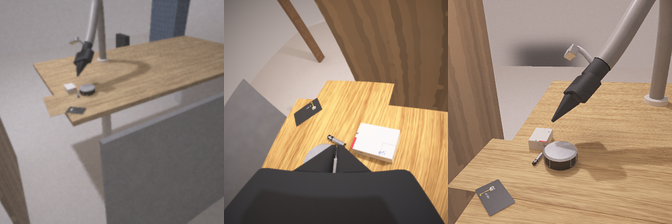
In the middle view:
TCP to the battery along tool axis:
9.0 cm.
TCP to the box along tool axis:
4.1 cm.
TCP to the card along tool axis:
19.7 cm.
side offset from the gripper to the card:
9.0 cm to the left.
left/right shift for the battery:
0.6 cm to the left.
